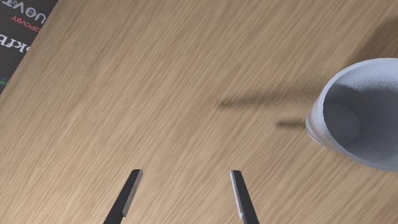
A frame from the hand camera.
Query: Is it more than 7.8cm from the camera to the spot at (394, 44)? Write 1 for yes and 0 for no.
Result: 1
Query: Farther one, the spot at (98, 62) or the cup at (360, 114)?
Result: the spot at (98, 62)
Query: I'm trying to tell which is farther from the camera, the spot at (100, 0) or the spot at (103, 142).
Result: the spot at (100, 0)
Query: The spot at (114, 192) — depth?
Result: 26.9cm
Query: How far apart, point to point, are the spot at (103, 142) and the spot at (100, 0)?
Result: 31.3cm
